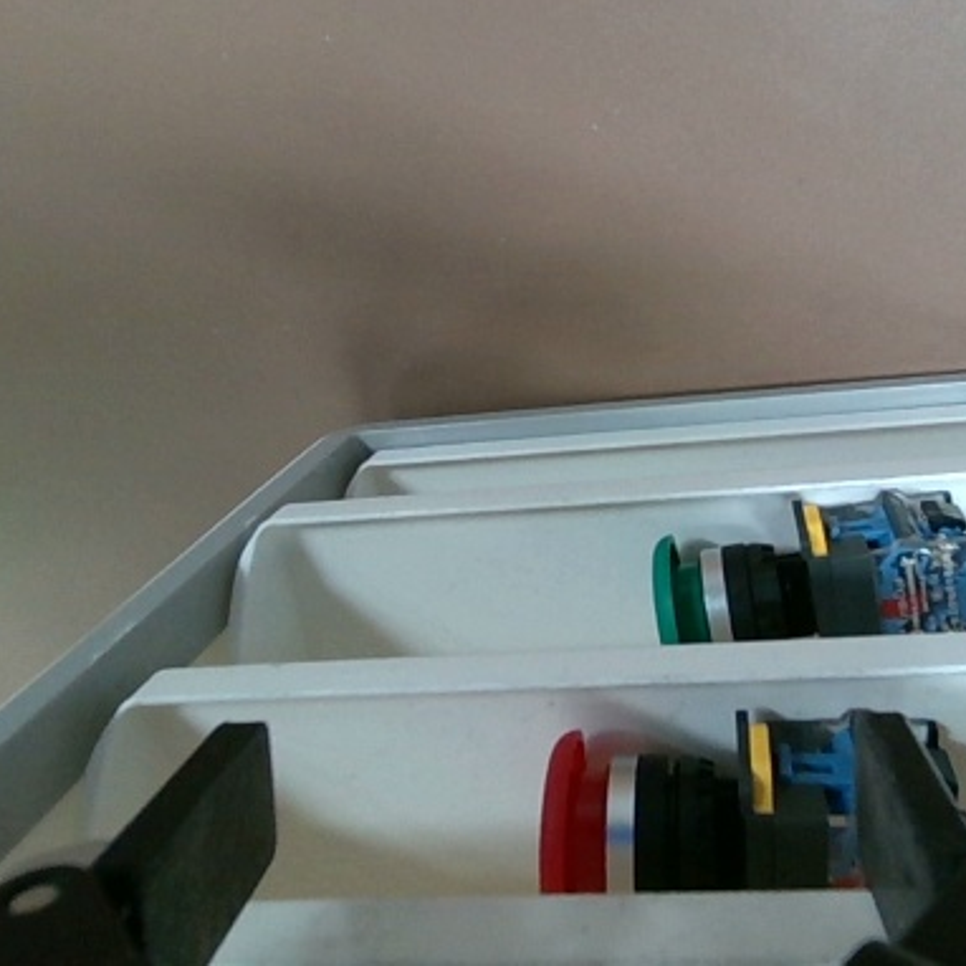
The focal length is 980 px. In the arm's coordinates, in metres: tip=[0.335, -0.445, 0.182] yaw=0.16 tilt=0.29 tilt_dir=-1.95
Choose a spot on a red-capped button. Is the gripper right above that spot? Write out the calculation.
Red-capped button: at (684, 813)
Spot straight below the gripper: (565, 740)
Gap right in the picture ≈ 0.019 m
Gap up in the picture ≈ -0.019 m
Picture right, in the arm's axes = (cos(yaw), sin(yaw)) = (cos(0.16), sin(0.16)) = (0.987, 0.159)
Picture up, in the arm's axes = (-sin(yaw), cos(yaw)) = (-0.159, 0.987)
Move = gap right × picture right + gap up × picture up = 0.019 × (0.987, 0.159) + (-0.019) × (-0.159, 0.987) = (0.022, -0.016) m
New position = tip + move = (0.335, -0.445) + (0.022, -0.016) = (0.357, -0.461) m
Length of the move = √(0.022² + (-0.016)²) = 0.027 m
Lined up (within 0.02 m)? 0.027 ≥ 0.02, so no
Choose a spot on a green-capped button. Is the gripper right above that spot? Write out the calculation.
Green-capped button: at (813, 587)
Spot straight below the gripper: (565, 740)
Gap right in the picture ≈ 0.043 m
Gap up in the picture ≈ -0.008 m (measured in the arm's xy plane; from this camera angle, the point appears above the landing spot)
Picture right, in the arm's axes = (cos(yaw), sin(yaw)) = (cos(0.16), sin(0.16)) = (0.987, 0.159)
Picture up, in the arm's axes = (-sin(yaw), cos(yaw)) = (-0.159, 0.987)
Move = gap right × picture right + gap up × picture up = 0.043 × (0.987, 0.159) + (-0.008) × (-0.159, 0.987) = (0.044, -0.001) m
New position = tip + move = (0.335, -0.445) + (0.044, -0.001) = (0.379, -0.446) m
Length of the move = √(0.044² + (-0.001)²) = 0.044 m
Lined up (within 0.02 m)? 0.044 ≥ 0.02, so no
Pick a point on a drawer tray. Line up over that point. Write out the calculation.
Drawer tray: at (395, 764)
Spot straight below the gripper: (565, 740)
Gap right in the picture ≈ -0.043 m
Gap up in the picture ≈ -0.033 m
Picture right, in the arm's axes = (cos(yaw), sin(yaw)) = (cos(0.16), sin(0.16)) = (0.987, 0.159)
Picture up, in the arm's axes = (-sin(yaw), cos(yaw)) = (-0.159, 0.987)
Move = gap right × picture right + gap up × picture up = -0.043 × (0.987, 0.159) + (-0.033) × (-0.159, 0.987) = (-0.037, -0.039) m
New position = tip + move = (0.335, -0.445) + (-0.037, -0.039) = (0.298, -0.484) m
Length of the move = √((-0.037)² + (-0.039)²) = 0.054 m
Lined up already (within 0.02 m)? 0.054 ≥ 0.02, so no
